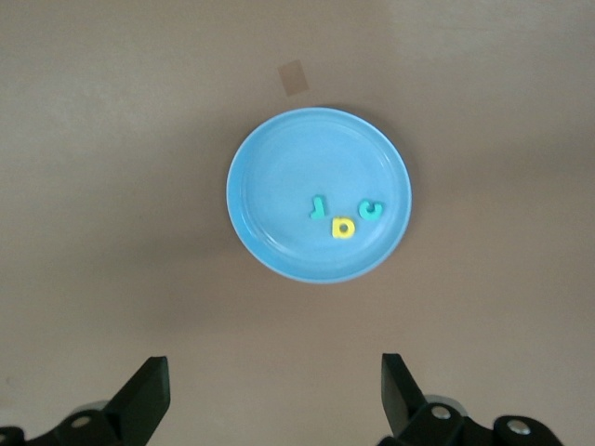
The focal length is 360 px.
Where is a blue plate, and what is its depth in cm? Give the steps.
Pixel: (319, 186)
Opposite edges: (227, 195), (411, 195)
Size in the image = 411 - 227 = 184 px
True size ≈ 19.6 cm
Distance from the camera = focal length × true size / size in the image = 360 × 19.6 / 184 = 38.3 cm
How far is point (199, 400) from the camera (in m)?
0.56
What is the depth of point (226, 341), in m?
0.51
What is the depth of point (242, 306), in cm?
48.1
